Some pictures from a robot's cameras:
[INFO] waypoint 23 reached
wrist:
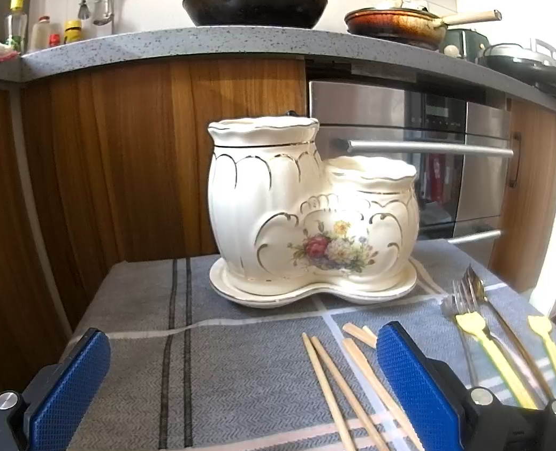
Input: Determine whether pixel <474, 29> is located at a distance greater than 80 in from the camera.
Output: no
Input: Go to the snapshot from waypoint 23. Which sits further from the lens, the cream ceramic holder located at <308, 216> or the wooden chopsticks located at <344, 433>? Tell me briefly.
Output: The cream ceramic holder, I'd say.
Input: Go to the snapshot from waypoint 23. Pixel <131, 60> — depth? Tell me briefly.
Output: About 15 in from the camera.
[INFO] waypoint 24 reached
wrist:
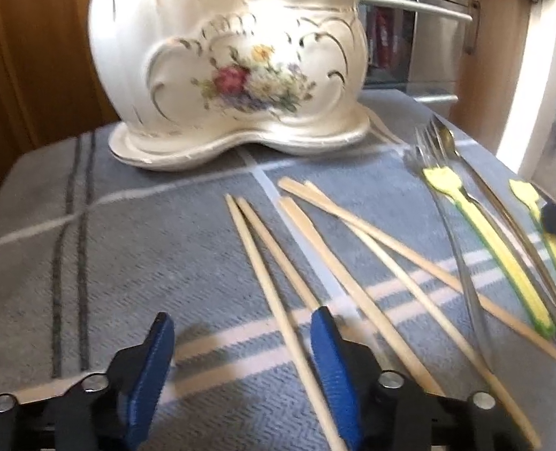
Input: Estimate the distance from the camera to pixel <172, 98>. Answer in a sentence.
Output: I'd say 6 in.
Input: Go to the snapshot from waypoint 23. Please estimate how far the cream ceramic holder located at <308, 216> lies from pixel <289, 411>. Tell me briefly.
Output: Around 5 in, point to point.
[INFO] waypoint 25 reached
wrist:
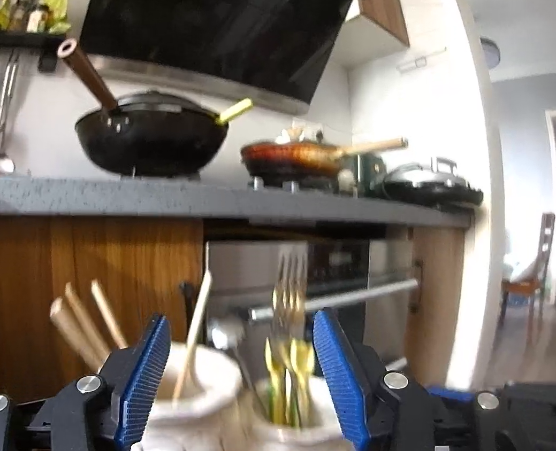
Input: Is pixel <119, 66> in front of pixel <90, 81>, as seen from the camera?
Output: no
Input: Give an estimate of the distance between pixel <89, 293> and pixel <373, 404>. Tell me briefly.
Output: Somewhere around 15 in.
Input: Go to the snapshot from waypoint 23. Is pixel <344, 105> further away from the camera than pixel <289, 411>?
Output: yes
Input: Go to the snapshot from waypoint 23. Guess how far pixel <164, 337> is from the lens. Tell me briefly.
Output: 9 in, roughly.
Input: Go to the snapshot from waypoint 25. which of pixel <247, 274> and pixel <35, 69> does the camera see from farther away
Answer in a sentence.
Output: The more distant is pixel <35, 69>.
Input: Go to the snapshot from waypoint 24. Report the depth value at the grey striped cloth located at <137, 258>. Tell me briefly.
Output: 6 in from the camera.
